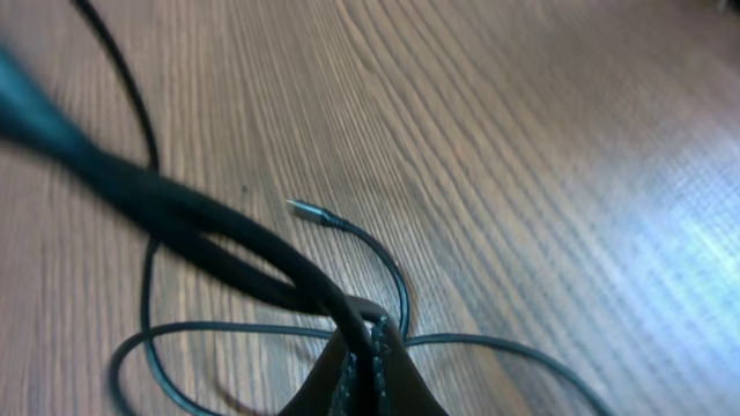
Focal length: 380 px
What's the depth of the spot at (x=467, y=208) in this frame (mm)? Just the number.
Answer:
208
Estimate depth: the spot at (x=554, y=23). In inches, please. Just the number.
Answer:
9.2
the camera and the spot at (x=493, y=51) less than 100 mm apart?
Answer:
No
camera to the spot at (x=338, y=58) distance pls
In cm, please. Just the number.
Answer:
27.5
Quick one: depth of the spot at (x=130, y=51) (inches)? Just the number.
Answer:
13.9
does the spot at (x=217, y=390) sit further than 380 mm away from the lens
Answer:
No
